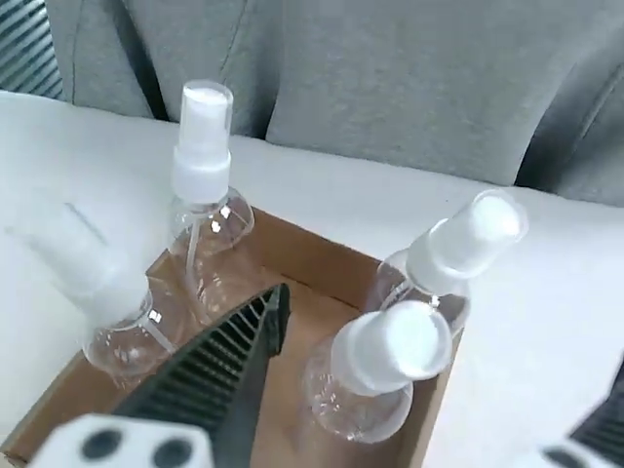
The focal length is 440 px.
I need the actual distance from the brown cardboard box located at 322,263 to the point at 573,409, not the on-screen one. 16.2 centimeters
Check if the point at 422,193 is closer to camera than the brown cardboard box located at 322,263. (Y/N) N
Estimate, in the real 3D scene, the distance from the point at 331,134 to the point at 422,193. 8.2 centimeters
Is the point at 118,85 out past 20 centimeters from the camera? (Y/N) Y
